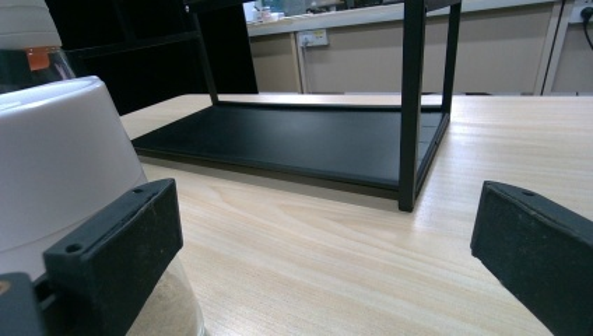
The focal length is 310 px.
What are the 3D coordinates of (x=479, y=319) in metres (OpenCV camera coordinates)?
(0.061, 0.051, 0.101)

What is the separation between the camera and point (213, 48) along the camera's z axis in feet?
2.980

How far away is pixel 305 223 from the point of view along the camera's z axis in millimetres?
160

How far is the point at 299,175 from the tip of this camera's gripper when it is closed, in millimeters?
96

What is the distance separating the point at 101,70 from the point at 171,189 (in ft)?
2.564

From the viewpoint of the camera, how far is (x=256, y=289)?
12.5 centimetres

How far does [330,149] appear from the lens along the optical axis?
0.225 metres

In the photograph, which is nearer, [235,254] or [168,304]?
[168,304]

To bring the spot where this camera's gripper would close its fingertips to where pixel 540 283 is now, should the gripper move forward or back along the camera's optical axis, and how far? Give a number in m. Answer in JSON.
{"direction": "back", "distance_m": 0.062}

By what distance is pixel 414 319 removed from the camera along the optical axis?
0.341ft

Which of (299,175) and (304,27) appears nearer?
(299,175)

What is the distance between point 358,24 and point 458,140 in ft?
2.777

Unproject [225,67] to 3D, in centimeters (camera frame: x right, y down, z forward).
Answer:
(-21.9, -31.3, 94.9)

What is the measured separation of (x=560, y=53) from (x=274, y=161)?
2.969 feet

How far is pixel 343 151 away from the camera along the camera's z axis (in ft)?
0.716

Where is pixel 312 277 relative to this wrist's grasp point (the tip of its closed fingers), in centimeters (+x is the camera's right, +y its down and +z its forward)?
(-0.2, 3.9, 1.4)

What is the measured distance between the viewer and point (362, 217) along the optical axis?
0.158 m

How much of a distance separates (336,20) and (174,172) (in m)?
0.869

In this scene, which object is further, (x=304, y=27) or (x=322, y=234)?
(x=304, y=27)

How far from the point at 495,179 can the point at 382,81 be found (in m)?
0.919

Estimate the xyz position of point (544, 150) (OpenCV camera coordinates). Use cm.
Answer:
(16.3, -1.1, 19.7)

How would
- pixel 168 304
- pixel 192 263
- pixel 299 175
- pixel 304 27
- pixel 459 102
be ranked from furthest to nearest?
pixel 304 27 > pixel 459 102 > pixel 299 175 > pixel 192 263 > pixel 168 304

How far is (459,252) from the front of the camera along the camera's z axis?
0.422 ft

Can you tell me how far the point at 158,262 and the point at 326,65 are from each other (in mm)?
1091

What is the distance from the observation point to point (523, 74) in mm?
827

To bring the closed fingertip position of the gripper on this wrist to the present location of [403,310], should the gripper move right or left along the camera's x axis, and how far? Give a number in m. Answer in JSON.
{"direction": "right", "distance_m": 0.029}

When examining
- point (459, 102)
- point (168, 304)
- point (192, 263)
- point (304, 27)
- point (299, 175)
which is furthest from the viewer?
point (304, 27)
